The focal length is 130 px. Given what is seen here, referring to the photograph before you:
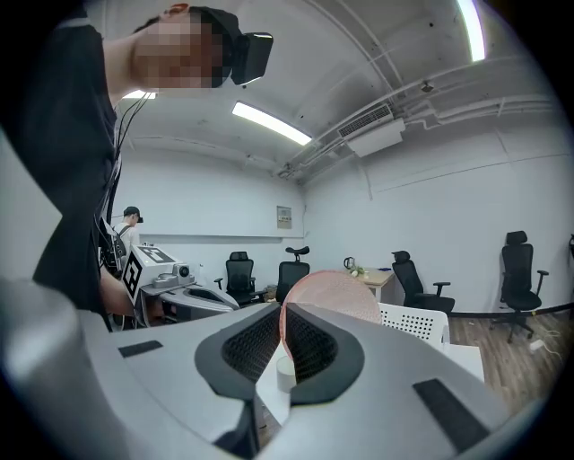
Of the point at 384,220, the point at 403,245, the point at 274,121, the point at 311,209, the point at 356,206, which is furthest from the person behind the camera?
the point at 311,209

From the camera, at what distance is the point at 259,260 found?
9.800 ft

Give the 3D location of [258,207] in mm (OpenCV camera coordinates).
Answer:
(-570, -648, 3004)

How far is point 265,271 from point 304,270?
1664 mm

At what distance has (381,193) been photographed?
2116 mm

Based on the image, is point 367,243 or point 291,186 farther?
point 291,186

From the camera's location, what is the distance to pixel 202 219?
7.533 ft

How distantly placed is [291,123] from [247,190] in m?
1.621

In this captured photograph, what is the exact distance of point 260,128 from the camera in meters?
2.090

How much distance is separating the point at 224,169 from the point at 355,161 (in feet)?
9.150

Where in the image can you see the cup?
[334, 290]

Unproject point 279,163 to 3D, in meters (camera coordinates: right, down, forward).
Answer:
(-0.105, -1.677, 2.874)

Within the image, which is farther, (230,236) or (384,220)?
(230,236)

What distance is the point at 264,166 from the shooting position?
3.047 meters

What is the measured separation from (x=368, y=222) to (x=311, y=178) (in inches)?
76.57

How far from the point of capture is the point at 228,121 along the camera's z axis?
1.845m

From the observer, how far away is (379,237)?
2.155 metres

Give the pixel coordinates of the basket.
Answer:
(420, 322)

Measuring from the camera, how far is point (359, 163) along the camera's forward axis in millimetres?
2376
